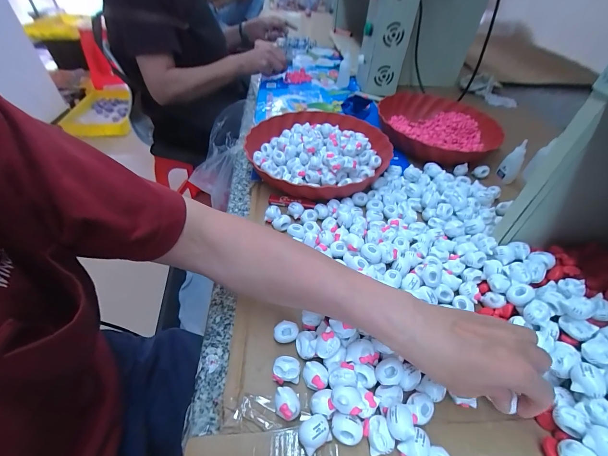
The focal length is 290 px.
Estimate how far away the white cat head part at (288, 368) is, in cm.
27.5
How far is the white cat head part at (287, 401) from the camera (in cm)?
25.4
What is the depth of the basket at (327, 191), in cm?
49.9
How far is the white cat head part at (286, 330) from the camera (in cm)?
30.1
